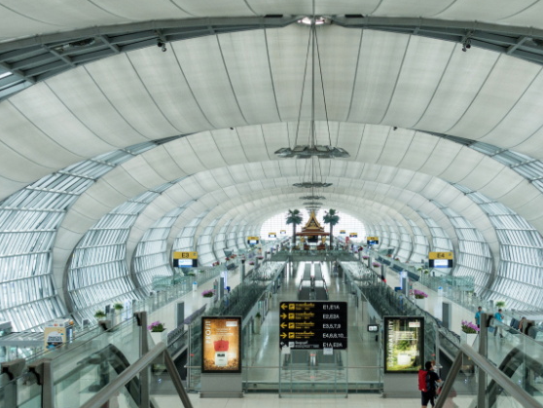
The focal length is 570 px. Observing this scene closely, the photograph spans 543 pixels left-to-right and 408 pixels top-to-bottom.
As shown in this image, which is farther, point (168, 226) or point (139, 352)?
point (168, 226)

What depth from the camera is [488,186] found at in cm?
4051

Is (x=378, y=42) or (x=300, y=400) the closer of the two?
(x=300, y=400)

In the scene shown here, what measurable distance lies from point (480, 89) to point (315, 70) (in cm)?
728

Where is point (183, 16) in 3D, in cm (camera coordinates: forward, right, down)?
(1652, -245, -527)

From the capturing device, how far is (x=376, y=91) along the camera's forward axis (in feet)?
85.4

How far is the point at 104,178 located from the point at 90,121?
1456 centimetres

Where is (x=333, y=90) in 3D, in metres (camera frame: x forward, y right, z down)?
(26.52, 2.87, -5.25)

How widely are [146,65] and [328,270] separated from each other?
147 feet

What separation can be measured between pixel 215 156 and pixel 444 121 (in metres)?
18.5

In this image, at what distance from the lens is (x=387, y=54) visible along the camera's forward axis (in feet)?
77.7

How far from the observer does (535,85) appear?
2390 centimetres

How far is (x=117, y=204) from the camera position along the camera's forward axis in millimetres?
44209

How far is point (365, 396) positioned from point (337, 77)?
1465 cm

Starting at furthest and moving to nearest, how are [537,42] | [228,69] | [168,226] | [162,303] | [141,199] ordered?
[168,226], [141,199], [162,303], [228,69], [537,42]

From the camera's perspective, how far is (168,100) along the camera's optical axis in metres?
26.5

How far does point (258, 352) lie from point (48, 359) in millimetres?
20483

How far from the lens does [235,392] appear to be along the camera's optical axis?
16.3 m

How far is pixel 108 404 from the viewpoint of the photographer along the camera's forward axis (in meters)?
3.26

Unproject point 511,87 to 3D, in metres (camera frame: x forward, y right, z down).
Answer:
(24.32, 10.38, -5.05)

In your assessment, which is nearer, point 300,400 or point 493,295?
point 300,400

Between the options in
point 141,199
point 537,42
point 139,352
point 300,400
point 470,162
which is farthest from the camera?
point 141,199

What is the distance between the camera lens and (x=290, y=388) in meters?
16.5
